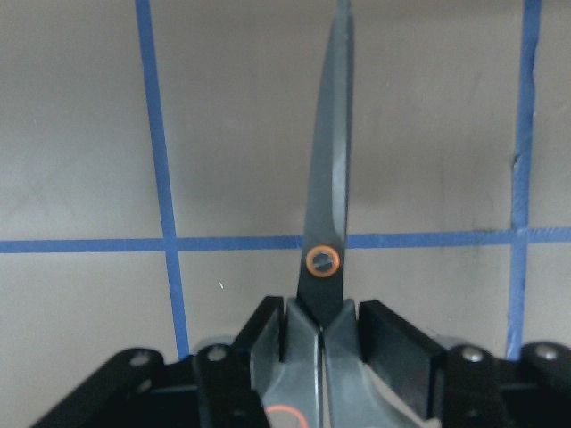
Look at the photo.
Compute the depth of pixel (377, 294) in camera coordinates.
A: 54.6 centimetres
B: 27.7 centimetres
B

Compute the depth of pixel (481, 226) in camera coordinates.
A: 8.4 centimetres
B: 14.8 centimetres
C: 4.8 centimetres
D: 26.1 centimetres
D

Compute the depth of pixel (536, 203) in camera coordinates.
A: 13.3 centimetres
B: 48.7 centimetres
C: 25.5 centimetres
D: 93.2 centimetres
C

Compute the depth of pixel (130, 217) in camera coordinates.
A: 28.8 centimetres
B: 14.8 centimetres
A

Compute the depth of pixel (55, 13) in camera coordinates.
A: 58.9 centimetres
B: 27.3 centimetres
B

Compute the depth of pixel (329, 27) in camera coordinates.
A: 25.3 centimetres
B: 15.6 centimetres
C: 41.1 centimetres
A

